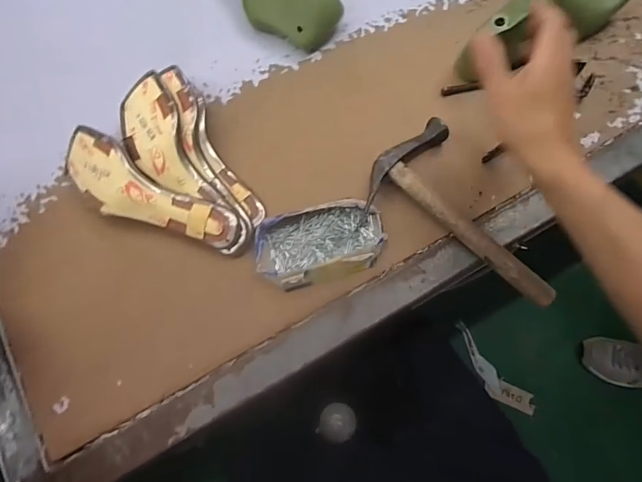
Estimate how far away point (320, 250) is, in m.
0.419
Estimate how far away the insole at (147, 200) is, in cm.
44.4
